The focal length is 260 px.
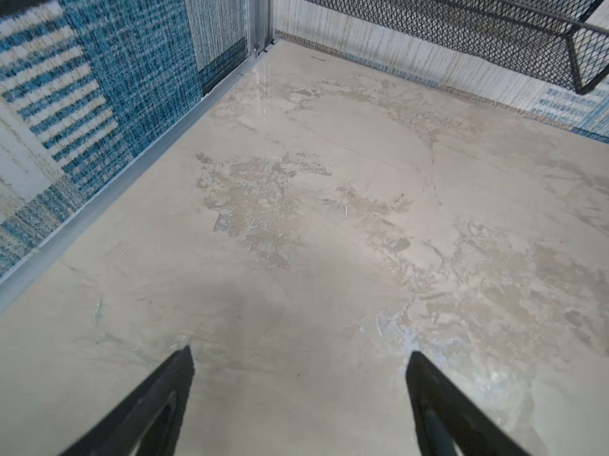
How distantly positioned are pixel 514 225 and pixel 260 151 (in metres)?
0.26

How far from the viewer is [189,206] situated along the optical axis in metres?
0.22

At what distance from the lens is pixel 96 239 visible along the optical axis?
0.19 m

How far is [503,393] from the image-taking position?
17.6 centimetres

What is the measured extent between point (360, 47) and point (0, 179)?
45.4 centimetres

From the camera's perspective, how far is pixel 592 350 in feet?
0.66

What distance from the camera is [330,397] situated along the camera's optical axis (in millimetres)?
162

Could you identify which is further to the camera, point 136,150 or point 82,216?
point 136,150

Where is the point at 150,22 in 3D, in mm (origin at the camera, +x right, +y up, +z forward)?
(-161, 201, 256)

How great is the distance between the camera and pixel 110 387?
0.489ft

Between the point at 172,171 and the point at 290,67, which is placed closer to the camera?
the point at 172,171

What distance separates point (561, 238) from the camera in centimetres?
25.4

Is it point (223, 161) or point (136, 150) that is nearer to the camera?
point (223, 161)

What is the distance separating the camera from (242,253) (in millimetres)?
203

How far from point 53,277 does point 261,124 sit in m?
0.22

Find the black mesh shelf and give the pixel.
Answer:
[501,31]

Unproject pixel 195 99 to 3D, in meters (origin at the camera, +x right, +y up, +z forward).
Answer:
(-0.159, 0.175, 0.364)

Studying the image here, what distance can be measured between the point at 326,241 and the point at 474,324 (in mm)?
125
